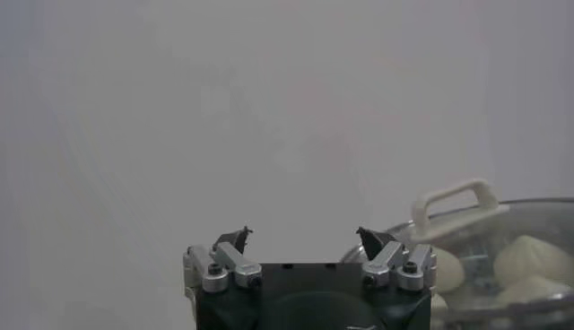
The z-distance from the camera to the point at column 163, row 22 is sixty-one centimetres.
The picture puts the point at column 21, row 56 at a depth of sixty-one centimetres.
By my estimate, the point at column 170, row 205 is sixty-three centimetres from the camera.
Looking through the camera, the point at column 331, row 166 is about sixty-four centimetres away.
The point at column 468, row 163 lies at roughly sixty-five centimetres from the camera.
